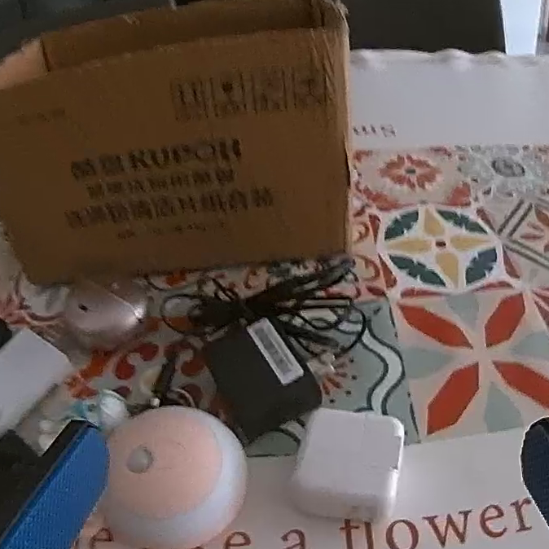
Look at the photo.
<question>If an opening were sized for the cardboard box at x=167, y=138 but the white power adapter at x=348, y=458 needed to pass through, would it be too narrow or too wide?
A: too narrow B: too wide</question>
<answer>B</answer>
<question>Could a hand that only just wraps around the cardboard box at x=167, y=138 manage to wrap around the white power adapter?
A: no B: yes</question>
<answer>B</answer>
